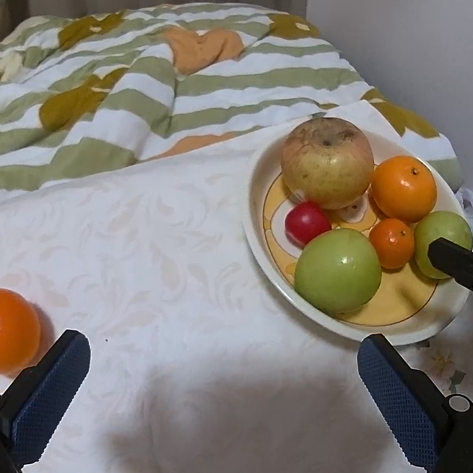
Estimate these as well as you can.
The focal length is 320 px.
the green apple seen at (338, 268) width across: 51 mm
